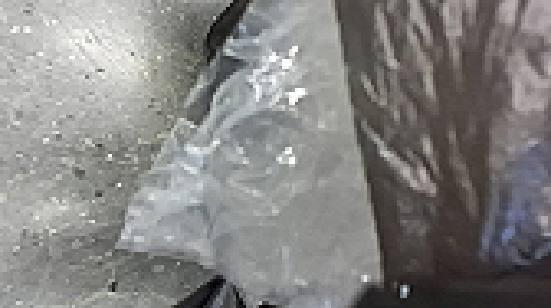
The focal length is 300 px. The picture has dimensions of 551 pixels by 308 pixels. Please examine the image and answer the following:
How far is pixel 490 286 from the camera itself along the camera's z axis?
12.5 cm

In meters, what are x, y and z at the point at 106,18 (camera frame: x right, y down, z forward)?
(-0.097, -0.078, 0.170)

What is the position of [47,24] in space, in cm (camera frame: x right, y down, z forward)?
(-11.9, -6.8, 15.5)

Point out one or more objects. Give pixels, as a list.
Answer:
- trash bag (428,139)

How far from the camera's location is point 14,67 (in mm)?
147

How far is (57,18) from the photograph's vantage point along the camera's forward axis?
158 millimetres

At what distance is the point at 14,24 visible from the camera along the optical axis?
0.485ft

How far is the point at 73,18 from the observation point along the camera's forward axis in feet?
0.530

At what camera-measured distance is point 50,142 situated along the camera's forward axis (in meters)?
0.152

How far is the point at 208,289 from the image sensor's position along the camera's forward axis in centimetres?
9.4

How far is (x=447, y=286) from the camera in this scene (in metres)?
0.123
